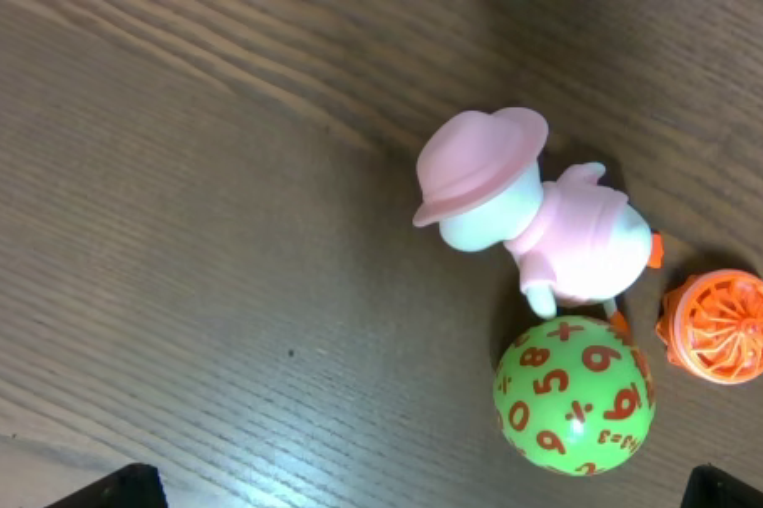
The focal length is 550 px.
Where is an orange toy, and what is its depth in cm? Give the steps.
Pixel: (720, 327)
Endpoints: (720, 270), (720, 383)
Span in the image = 383 - 270 = 113 px
Real span: about 5.1 cm
Depth = focal length * real span / span in the image = 550 * 5.1 / 113 = 24.8 cm
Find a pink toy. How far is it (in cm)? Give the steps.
Pixel: (582, 245)
Endpoints: (433, 137), (630, 282)
Span in the image = sqrt((630 - 433)^2 + (282 - 137)^2) = 245 px
Real span: about 10.1 cm
Depth = focal length * real span / span in the image = 550 * 10.1 / 245 = 22.7 cm
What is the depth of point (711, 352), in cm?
24.6
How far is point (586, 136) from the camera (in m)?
0.265
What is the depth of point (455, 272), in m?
0.263
